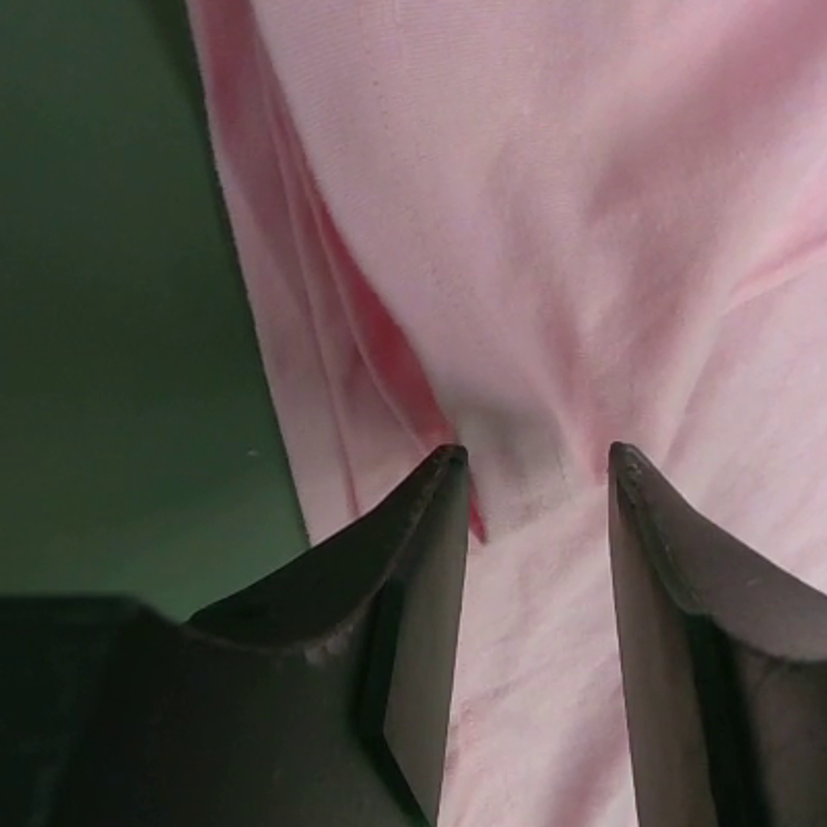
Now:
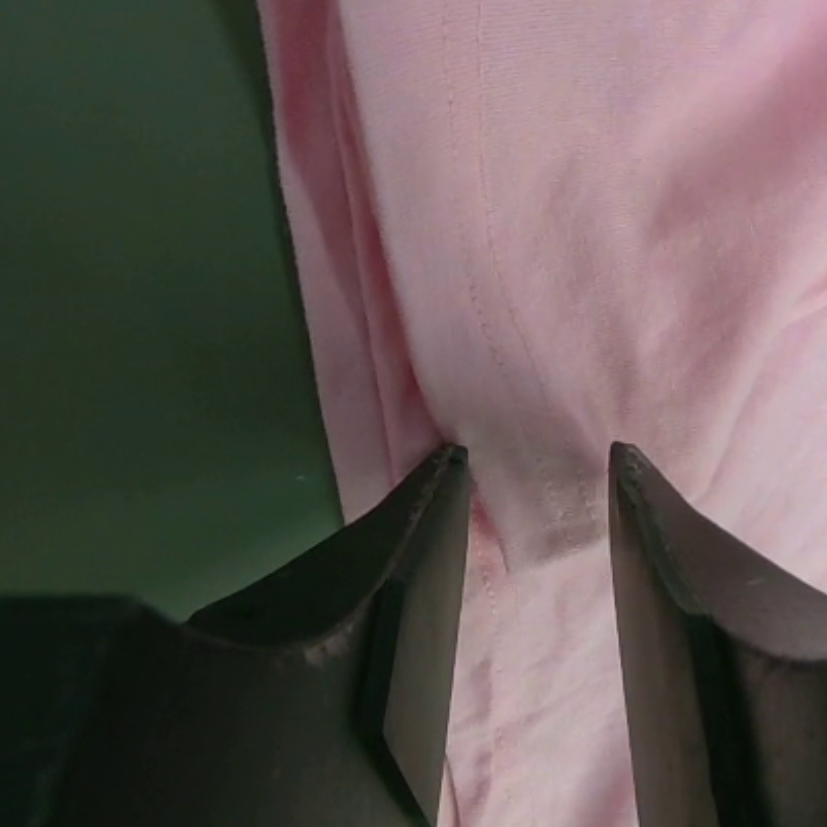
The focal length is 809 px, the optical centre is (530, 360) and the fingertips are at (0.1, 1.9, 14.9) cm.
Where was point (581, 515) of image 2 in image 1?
[533, 489]
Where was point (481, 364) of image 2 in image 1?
[429, 342]
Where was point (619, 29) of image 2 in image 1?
[545, 9]
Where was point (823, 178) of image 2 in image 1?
[760, 152]
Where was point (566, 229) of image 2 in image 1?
[505, 208]
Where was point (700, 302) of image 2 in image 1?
[641, 276]
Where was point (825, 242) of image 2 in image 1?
[767, 215]
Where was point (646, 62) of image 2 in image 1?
[576, 42]
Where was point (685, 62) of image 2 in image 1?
[616, 41]
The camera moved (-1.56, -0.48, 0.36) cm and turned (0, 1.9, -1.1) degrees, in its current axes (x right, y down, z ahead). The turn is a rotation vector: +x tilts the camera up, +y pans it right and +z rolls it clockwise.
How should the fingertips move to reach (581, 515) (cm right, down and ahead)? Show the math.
Match in image 1: (533, 489)
Lens distortion: small
With the camera's turn undone = (533, 489) rotated by (0, -1.9, 1.1) degrees = (504, 489)
Shift in x = 504 - 581 = -77 px
Pixels from centre = 504 - 530 = -26 px
Depth = (focal length × move right - pixels from centre × move ahead) / shift = (809 × (-1.56) - (-26) × 0.36) / (-77) = (-1262.04 - (-9.36)) / (-77) = -1252.68 / (-77) = 16.3 cm
Right of the camera = (x - centre x) × depth / focal length = (581 - 530) × 16.3 / 809 = 1.0 cm
Down from the camera = (y - centre y) × depth / focal length = (515 - 360) × 16.3 / 809 = 3.1 cm
From the fingertips = (right, down, depth) - fingertips = (1.0, 3.1, 16.3) - (0.1, 1.9, 14.9) = (0.9, 1.2, 1.4) cm
Would the fingertips close on that exact spot? maybe
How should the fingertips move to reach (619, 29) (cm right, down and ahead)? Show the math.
Match in image 1: (545, 9)
Lens distortion: small
With the camera's turn undone = (545, 9) rotated by (0, -1.9, 1.1) degrees = (525, 9)
Shift in x = 525 - 619 = -94 px
Pixels from centre = 525 - 530 = -5 px
Depth = (focal length × move right - pixels from centre × move ahead) / shift = (809 × (-1.56) - (-5) × 0.36) / (-94) = (-1262.04 - (-1.8)) / (-94) = -1260.24 / (-94) = 13.4 cm
Right of the camera = (x - centre x) × depth / focal length = (619 - 530) × 13.4 / 809 = 1.5 cm
Down from the camera = (y - centre y) × depth / focal length = (29 - 360) × 13.4 / 809 = -5.5 cm
From the fingertips = (right, down, depth) - fingertips = (1.5, -5.5, 13.4) - (0.1, 1.9, 14.9) = (1.4, -7.4, -1.5) cm
Would the fingertips close on that exact spot? no
